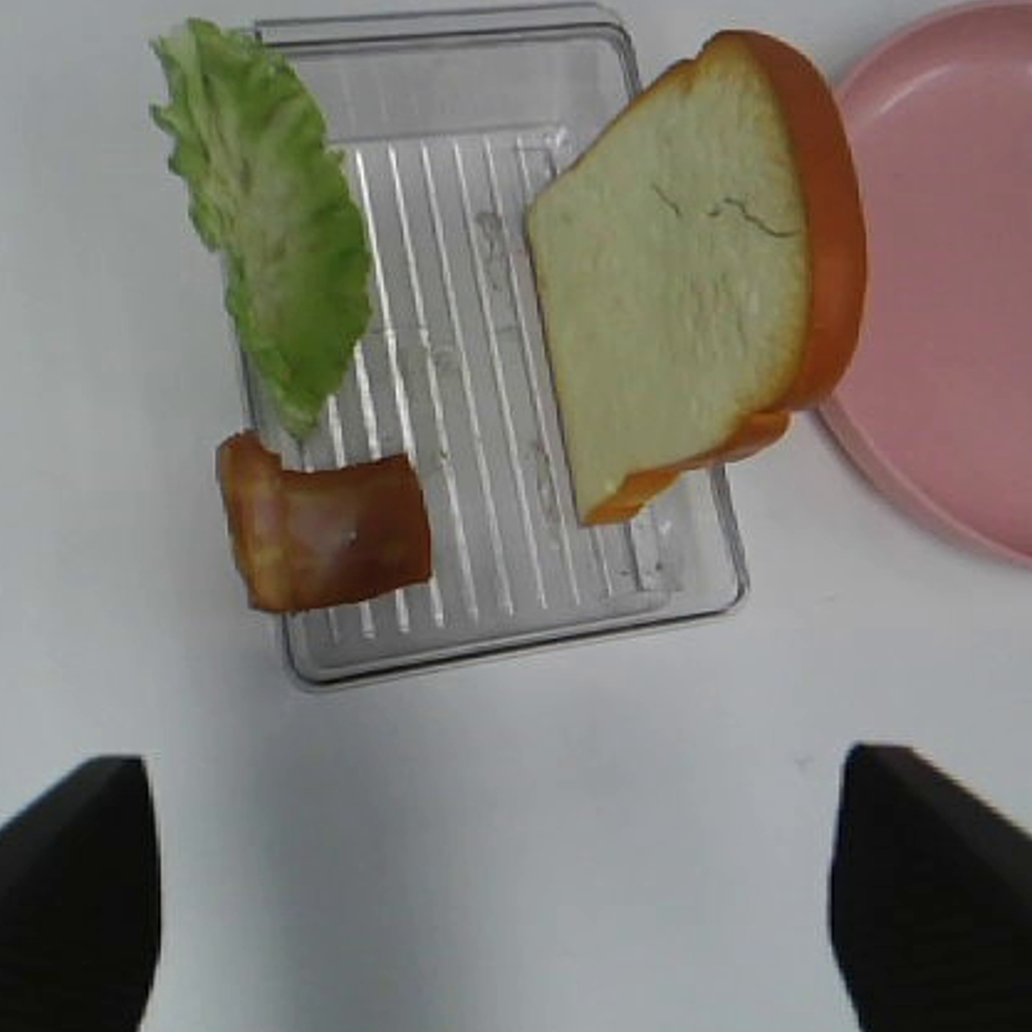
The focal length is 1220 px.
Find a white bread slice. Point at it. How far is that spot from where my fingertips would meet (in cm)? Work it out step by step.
Where the fingertips would meet: at (491, 836), depth ~ 12.1 cm
White bread slice: at (699, 246), depth ~ 31.4 cm
Forward = object depth - fingertip depth = 31.4 - 12.1 = 19.3 cm
Right of the fingertips ~ 5.3 cm
Down from the fingertips ~ -10.1 cm
Distance = sqrt(forward**2 + right**2 + down**2) = sqrt(19.3**2 + 5.3**2 + (-10.1)**2) = 22.4 cm
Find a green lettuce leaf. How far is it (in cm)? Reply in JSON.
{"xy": [275, 209], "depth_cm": 37.4}
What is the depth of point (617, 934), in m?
0.369
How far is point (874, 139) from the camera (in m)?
0.434
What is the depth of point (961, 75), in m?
0.446
